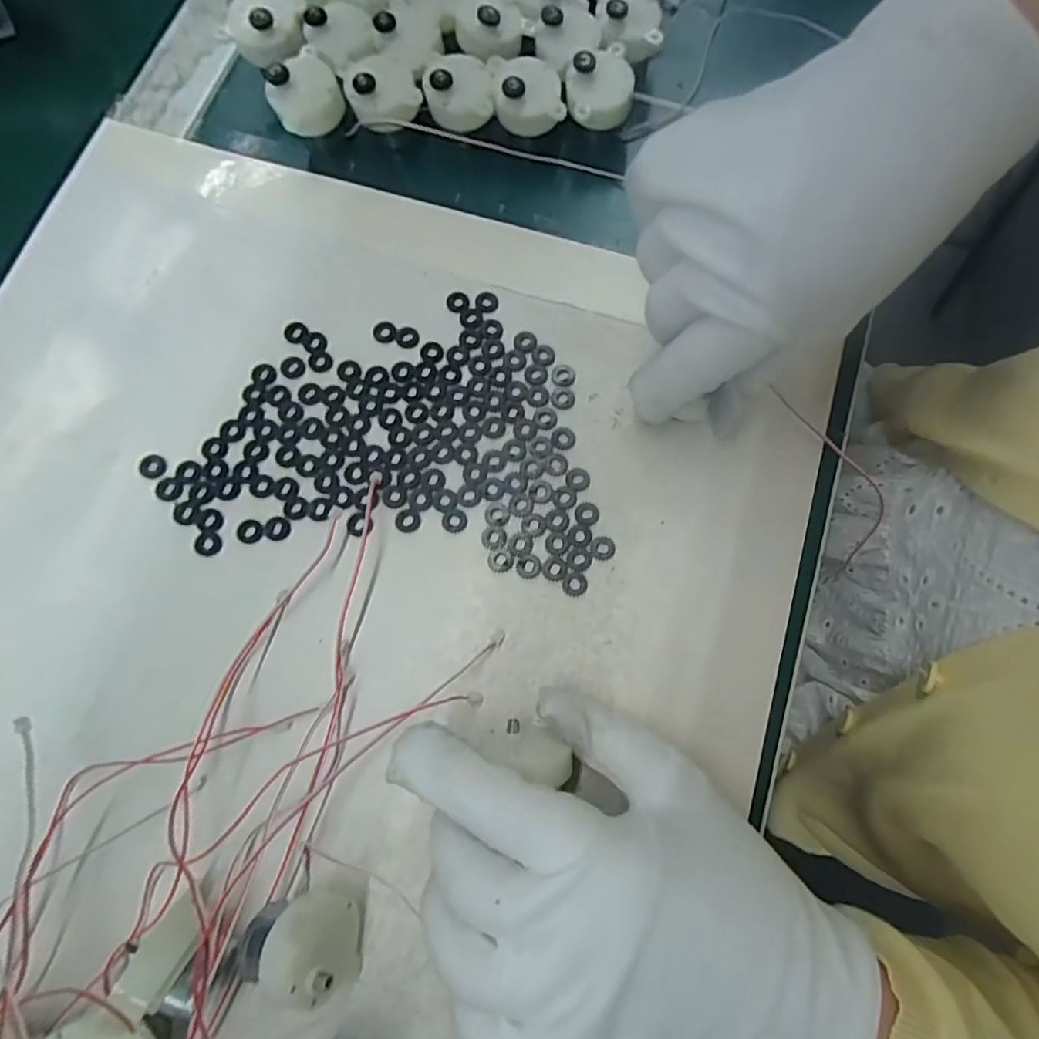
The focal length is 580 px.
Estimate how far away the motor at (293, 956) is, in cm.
19.7
